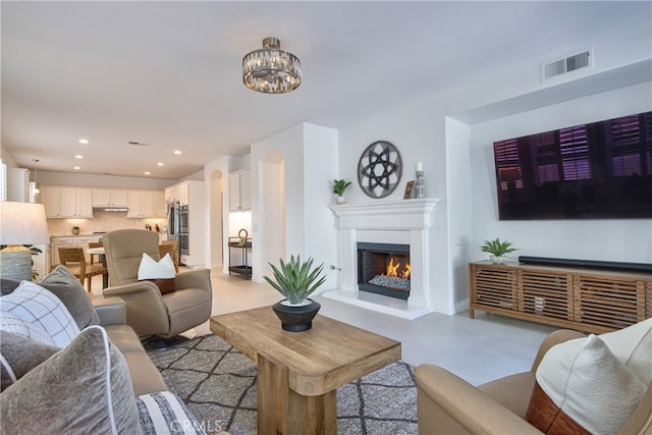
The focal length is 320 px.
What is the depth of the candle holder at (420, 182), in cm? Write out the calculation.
Edges: (420, 170), (420, 198)
Real span ≈ 33.7 cm
Span in pixels = 198 - 170 = 28 px
Distance = focal length * real span / span in pixels = 320 * 33.7 / 28 = 385.1 cm
